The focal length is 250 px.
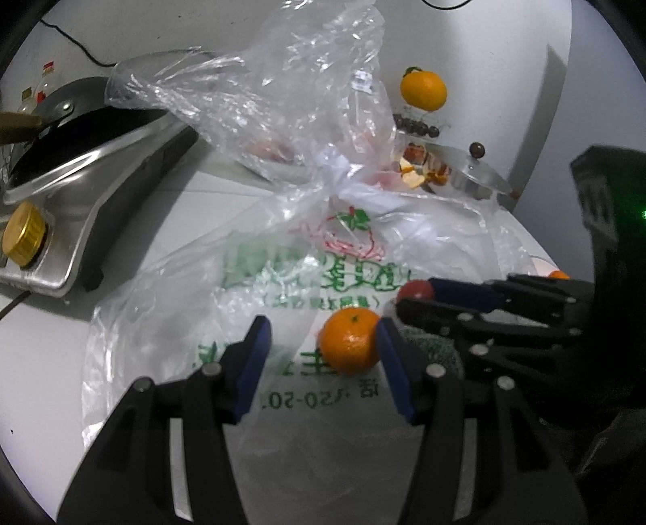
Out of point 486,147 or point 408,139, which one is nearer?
point 408,139

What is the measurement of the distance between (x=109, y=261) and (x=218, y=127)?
7.27 inches

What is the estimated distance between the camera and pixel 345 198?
7.39 inches

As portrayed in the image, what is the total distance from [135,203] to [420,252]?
272 mm

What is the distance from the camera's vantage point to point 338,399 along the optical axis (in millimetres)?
127

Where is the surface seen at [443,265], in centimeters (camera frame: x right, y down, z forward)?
(10.6, 0.4, 19.5)

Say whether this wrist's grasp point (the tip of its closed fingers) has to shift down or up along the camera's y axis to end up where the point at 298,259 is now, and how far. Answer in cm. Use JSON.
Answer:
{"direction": "up", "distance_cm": 3.6}

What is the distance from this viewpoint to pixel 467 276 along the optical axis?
0.605 ft

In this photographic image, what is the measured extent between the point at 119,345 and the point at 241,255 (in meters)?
0.108

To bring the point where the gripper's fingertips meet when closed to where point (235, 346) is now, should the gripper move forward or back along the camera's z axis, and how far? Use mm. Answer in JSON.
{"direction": "back", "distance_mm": 38}

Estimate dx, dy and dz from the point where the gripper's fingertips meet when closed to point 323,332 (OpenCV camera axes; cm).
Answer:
(0.2, 0.5, 0.2)

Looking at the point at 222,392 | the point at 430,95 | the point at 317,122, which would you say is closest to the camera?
the point at 222,392

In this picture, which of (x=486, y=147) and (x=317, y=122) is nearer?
(x=317, y=122)

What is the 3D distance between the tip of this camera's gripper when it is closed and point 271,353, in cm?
3.8

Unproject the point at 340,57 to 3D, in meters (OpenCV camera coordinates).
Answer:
(0.021, -0.212, 0.193)

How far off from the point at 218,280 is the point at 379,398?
128 mm

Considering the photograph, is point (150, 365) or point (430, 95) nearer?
point (150, 365)

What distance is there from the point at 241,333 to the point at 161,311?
5.6 centimetres

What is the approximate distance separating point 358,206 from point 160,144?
19.0 cm

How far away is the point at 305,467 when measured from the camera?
0.094 m

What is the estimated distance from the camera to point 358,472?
0.095 m

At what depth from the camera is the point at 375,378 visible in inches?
5.52

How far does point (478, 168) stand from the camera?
1.042 feet

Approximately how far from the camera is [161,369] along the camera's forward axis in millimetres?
111

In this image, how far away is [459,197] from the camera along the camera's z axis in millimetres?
314

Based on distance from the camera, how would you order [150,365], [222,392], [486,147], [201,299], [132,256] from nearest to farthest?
[222,392] < [150,365] < [201,299] < [132,256] < [486,147]

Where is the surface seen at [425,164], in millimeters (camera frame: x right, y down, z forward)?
(167, -156, 350)
